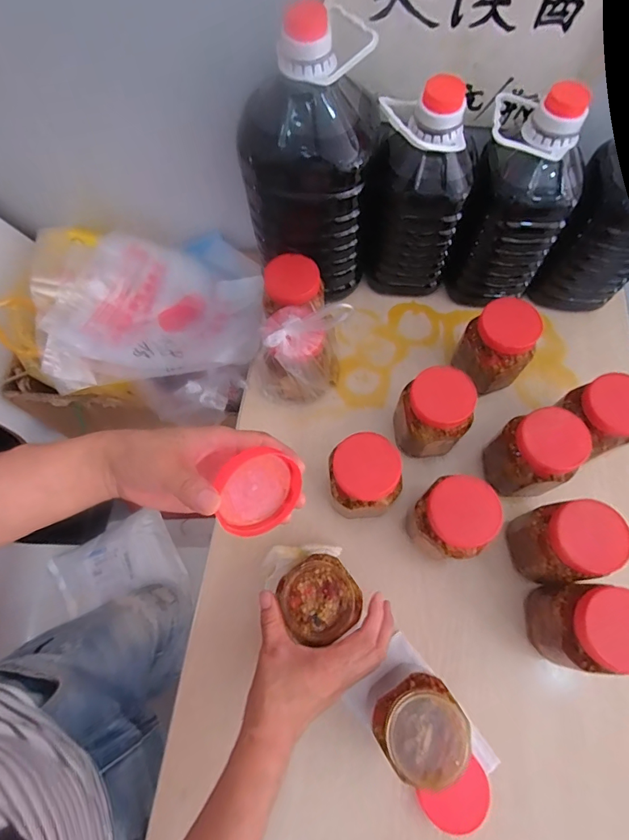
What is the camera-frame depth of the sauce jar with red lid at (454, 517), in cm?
48.4
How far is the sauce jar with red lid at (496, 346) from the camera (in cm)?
55.9
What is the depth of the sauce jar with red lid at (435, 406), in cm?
52.8
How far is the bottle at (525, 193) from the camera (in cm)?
55.5
